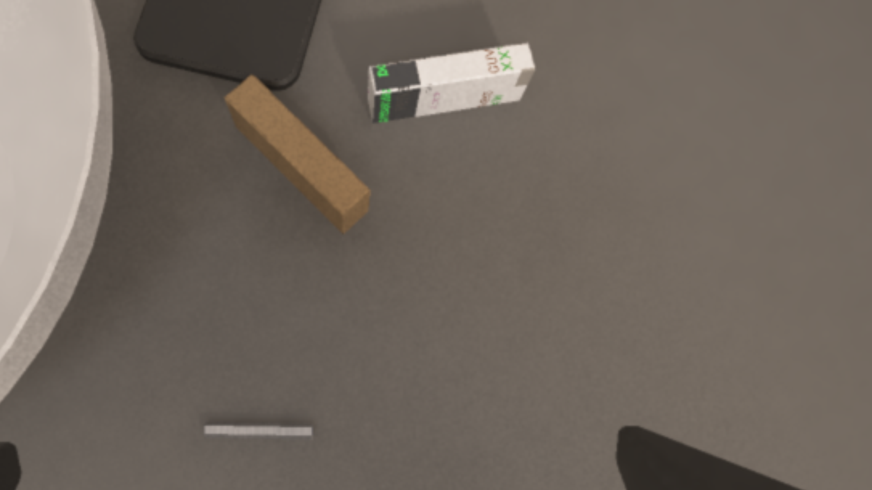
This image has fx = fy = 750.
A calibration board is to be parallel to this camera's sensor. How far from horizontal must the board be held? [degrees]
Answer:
15
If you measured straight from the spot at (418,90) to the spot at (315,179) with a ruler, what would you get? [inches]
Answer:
2
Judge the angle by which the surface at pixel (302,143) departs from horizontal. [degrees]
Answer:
0
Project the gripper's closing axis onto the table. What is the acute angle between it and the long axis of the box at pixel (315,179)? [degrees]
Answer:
47
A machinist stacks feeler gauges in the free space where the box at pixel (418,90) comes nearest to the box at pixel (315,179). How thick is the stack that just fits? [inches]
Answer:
1
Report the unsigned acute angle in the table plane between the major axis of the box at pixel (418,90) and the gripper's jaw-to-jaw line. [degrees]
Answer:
9
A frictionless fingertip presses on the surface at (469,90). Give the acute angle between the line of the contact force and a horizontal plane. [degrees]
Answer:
0
